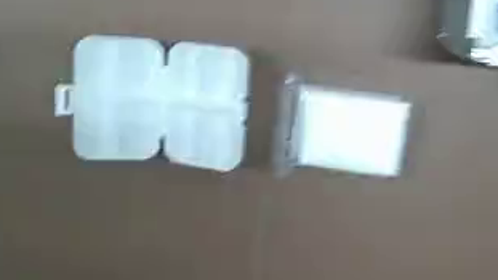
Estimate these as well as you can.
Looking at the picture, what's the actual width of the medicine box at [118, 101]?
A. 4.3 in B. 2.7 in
A
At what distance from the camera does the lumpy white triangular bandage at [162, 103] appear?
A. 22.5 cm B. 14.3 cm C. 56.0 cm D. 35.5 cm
C
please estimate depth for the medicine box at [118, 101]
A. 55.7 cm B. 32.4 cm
A
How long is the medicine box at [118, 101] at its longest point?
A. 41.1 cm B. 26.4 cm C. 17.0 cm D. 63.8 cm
C
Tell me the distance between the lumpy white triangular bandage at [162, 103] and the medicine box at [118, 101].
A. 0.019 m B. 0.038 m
B
